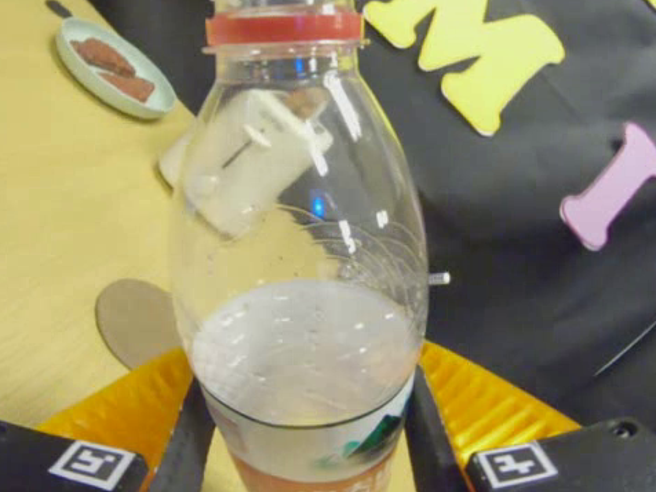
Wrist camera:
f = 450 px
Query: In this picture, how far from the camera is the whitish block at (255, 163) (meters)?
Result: about 0.087 meters
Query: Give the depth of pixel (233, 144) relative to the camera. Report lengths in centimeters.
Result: about 8.7 centimeters
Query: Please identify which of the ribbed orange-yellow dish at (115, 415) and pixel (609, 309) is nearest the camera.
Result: the ribbed orange-yellow dish at (115, 415)
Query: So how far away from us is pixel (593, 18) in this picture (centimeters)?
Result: about 71.7 centimeters
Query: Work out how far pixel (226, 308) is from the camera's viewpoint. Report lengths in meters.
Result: about 0.097 meters
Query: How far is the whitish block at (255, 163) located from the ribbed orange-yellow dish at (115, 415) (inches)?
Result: about 3.2 inches
